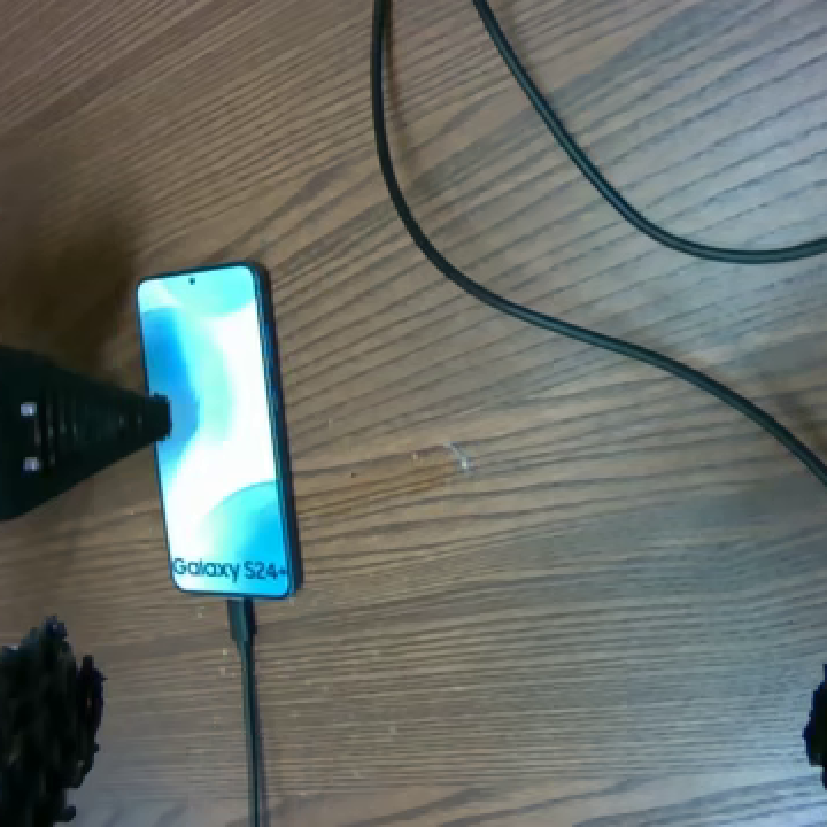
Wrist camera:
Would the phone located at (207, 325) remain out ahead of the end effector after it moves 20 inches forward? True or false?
false

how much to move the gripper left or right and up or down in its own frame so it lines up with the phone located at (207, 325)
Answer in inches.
left: 5.0 inches, down: 1.5 inches

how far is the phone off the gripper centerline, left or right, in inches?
left: 5.0 inches

